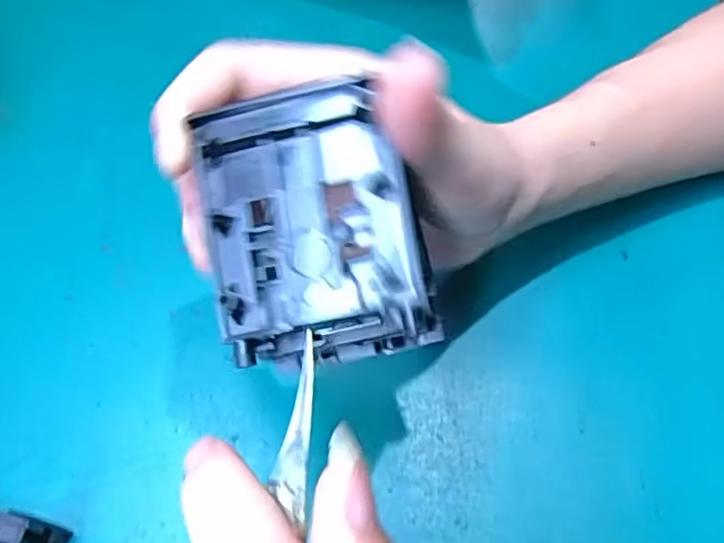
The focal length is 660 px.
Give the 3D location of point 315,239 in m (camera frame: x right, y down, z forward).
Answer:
(-0.012, -0.008, 0.169)

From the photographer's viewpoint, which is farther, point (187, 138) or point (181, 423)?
point (181, 423)

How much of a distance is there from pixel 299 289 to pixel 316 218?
0.063ft

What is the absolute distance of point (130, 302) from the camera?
297 mm

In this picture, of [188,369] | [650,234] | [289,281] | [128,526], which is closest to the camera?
[289,281]

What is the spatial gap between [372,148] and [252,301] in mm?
52

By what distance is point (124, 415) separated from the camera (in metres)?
0.268

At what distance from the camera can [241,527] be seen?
12.6cm

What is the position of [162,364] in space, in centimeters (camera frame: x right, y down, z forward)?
(-8.5, 3.9, 27.8)

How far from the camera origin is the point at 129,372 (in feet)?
0.908

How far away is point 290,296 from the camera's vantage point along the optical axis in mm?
168

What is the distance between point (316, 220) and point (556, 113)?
0.144 m

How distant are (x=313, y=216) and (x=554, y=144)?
0.404 ft

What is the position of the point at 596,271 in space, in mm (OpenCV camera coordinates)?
(111, 0, 312)

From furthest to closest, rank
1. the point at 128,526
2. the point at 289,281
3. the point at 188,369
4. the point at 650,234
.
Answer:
the point at 650,234
the point at 188,369
the point at 128,526
the point at 289,281

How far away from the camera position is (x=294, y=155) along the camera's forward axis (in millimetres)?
178

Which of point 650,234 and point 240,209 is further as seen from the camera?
point 650,234

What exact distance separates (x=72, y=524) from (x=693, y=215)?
313mm

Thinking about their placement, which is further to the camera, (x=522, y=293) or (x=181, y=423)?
(x=522, y=293)

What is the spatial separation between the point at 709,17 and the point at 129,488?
0.333 m

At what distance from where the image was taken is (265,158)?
7.05 inches

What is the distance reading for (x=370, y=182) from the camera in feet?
0.571

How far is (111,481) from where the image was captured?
0.841 ft
